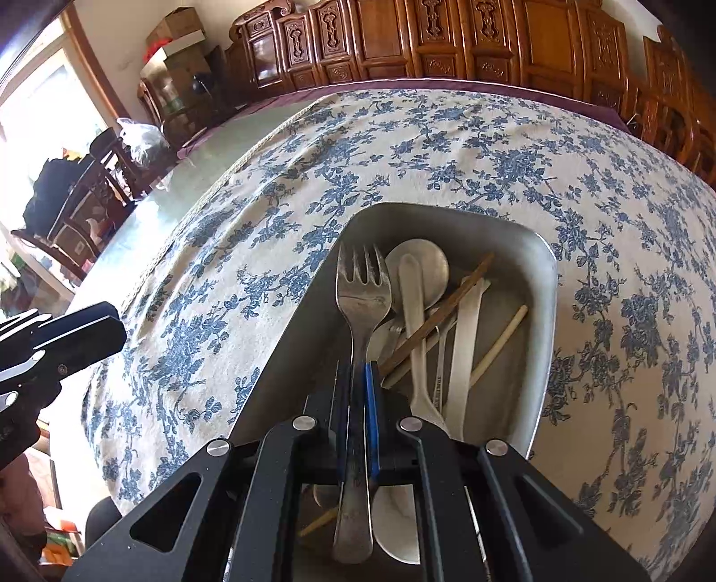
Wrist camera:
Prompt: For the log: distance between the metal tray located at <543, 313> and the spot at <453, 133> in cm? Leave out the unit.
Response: 28.9

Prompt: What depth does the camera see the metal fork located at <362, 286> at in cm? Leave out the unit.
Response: 13.7

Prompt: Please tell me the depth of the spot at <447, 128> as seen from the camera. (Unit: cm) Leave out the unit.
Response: 30.6

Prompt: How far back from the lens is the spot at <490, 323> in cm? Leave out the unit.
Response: 15.9

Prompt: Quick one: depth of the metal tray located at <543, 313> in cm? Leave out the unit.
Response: 12.0

